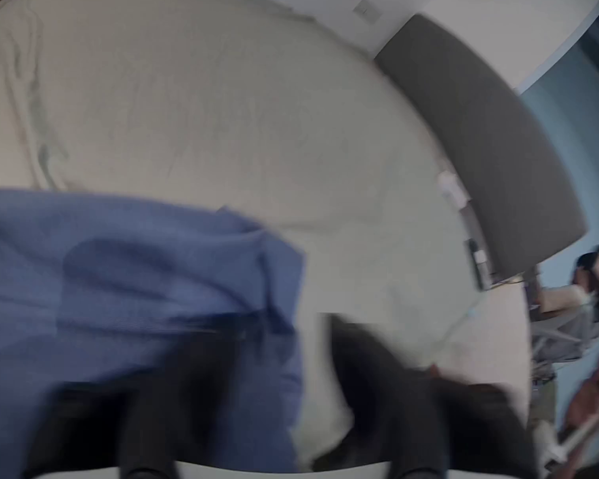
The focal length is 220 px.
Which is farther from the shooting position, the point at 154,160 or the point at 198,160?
the point at 198,160

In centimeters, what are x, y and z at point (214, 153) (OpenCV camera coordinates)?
(-7.5, -7.6, 17.9)

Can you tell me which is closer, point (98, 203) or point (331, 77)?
point (98, 203)

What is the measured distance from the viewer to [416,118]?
2.825ft

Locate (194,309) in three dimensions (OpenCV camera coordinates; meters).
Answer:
(-0.063, 0.045, 0.125)

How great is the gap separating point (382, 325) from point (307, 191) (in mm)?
168

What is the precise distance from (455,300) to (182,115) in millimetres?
548

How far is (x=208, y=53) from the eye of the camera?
22.9 centimetres

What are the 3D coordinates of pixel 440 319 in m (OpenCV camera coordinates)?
(0.240, 0.139, 0.323)

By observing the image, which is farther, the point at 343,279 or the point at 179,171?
the point at 343,279

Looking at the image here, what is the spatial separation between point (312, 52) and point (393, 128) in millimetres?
307

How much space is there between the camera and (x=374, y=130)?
0.429 meters

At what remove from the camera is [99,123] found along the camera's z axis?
11.9cm

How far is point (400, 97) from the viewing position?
0.907 meters

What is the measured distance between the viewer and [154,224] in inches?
4.77

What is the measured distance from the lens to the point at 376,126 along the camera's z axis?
44.8 cm

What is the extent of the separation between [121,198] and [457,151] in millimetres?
1178

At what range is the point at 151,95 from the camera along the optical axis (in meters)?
0.157

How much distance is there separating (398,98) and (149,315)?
3.818 feet

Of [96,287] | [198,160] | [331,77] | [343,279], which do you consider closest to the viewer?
[96,287]

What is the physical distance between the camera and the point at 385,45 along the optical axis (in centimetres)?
102.7

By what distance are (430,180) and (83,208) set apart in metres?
0.689

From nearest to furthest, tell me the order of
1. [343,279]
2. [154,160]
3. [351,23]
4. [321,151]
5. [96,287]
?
[96,287], [154,160], [343,279], [321,151], [351,23]
